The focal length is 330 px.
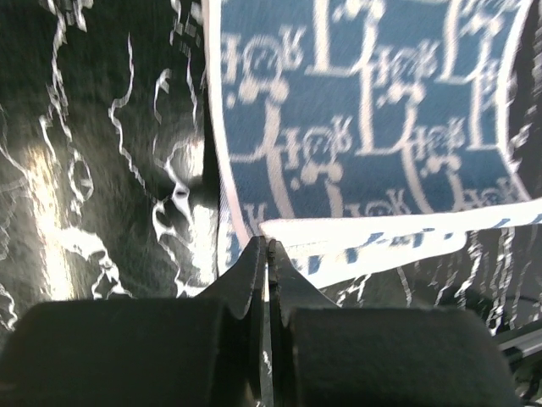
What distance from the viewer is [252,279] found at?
0.317 ft

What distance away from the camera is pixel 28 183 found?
0.571 ft

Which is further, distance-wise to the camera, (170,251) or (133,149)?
(170,251)

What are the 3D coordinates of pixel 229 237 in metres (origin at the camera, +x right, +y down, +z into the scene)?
(-0.030, 0.021, 0.227)

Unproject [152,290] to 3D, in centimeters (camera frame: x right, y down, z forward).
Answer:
(-7.8, 5.4, 21.3)

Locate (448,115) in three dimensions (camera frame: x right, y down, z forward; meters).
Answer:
(0.143, -0.074, 0.266)

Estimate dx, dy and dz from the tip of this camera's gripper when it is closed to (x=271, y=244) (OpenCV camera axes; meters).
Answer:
(0.002, -0.004, -0.012)

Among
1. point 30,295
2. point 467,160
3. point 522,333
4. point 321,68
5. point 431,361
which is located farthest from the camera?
point 522,333

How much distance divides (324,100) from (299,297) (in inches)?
6.72

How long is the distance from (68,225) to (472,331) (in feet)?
0.673

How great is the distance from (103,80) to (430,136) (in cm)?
23.4

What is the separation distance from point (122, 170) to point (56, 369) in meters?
0.179

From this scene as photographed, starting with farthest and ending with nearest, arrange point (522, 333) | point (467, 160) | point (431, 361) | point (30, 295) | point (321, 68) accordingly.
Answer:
1. point (522, 333)
2. point (467, 160)
3. point (321, 68)
4. point (30, 295)
5. point (431, 361)

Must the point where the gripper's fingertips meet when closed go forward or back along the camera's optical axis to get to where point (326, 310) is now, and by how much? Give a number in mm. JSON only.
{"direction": "back", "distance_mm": 116}

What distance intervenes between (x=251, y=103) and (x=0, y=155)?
13.8 cm

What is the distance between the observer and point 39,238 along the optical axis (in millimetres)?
182

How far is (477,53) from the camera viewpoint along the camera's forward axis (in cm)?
26.6

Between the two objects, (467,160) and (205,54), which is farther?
(467,160)

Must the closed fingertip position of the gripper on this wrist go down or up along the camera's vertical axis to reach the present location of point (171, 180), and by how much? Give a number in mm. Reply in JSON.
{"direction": "up", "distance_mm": 36}

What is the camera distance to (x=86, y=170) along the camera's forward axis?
0.184m

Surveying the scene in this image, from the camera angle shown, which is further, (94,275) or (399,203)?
(399,203)

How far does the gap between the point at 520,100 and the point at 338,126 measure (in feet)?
0.721

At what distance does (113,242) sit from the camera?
0.198 m

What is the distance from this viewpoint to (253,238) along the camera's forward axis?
14.6 centimetres

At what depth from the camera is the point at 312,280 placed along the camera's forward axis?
254 millimetres

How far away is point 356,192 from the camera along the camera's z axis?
236mm

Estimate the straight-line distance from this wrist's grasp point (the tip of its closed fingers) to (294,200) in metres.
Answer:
0.075
